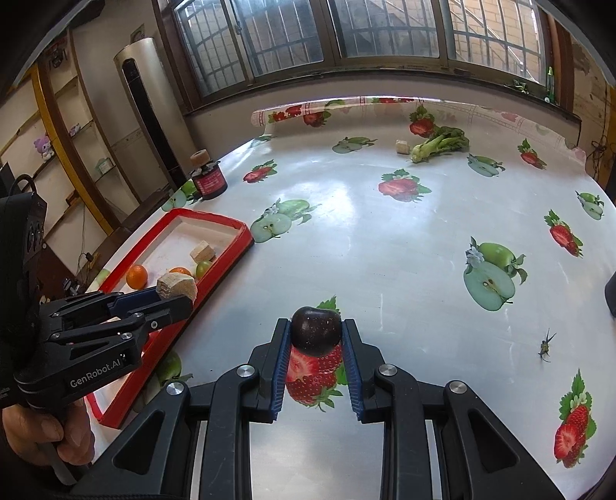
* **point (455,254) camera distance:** 21.2 centimeters
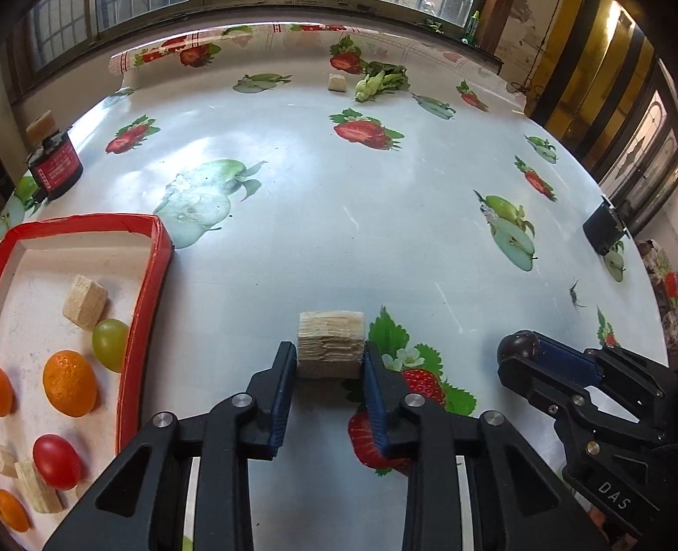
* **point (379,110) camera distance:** 28.6 centimeters
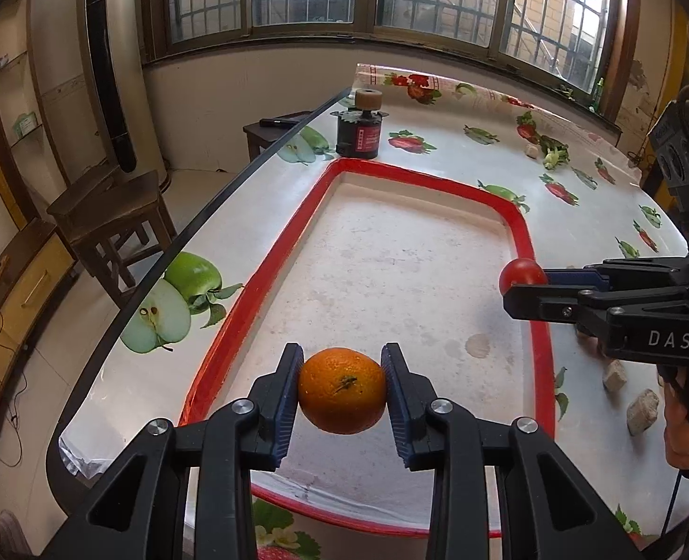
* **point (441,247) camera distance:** 25.1 centimeters
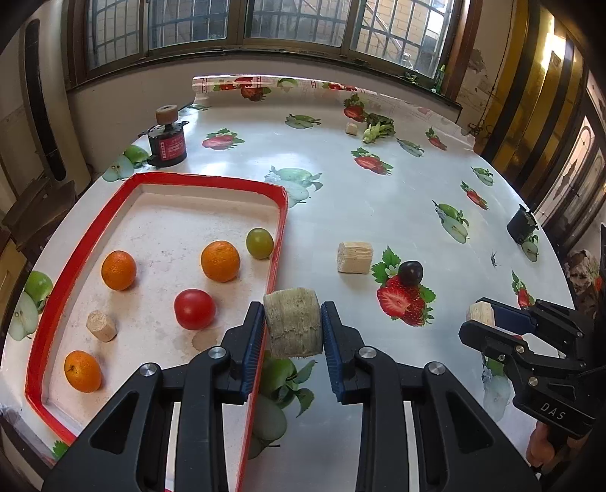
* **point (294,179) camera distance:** 31.0 centimeters
